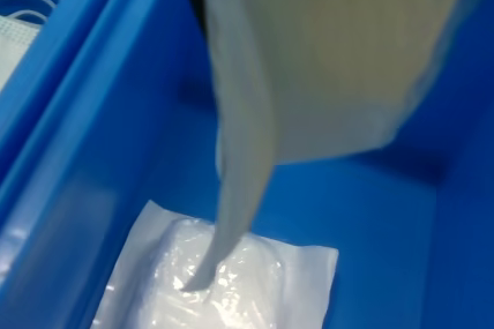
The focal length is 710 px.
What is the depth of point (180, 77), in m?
0.324
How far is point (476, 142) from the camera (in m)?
0.294
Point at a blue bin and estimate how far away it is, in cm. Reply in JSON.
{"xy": [471, 231], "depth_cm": 26.6}
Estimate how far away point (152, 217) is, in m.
0.286
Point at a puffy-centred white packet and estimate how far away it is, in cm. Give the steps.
Position in the image: (266, 303)
Edge pixels: (112, 274), (321, 328)
Apparent size = sqrt((321 - 112)^2 + (328 - 274)^2) = 216 px
Real size ≈ 8.1 cm
Depth = focal length * real size / apparent size = 710 * 8.1 / 216 = 26.6 cm
